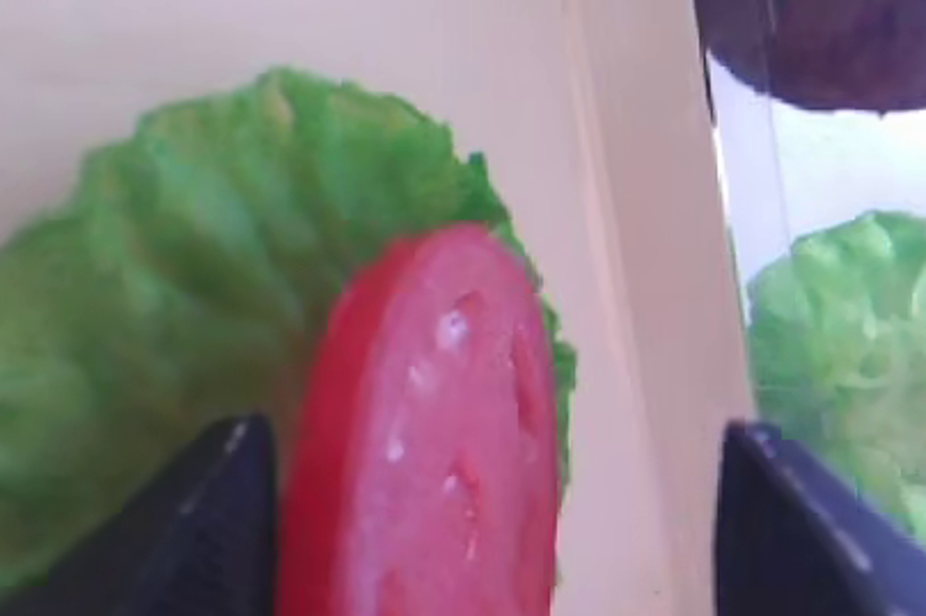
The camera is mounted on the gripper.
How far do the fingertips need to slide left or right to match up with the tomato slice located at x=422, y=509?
9 mm left

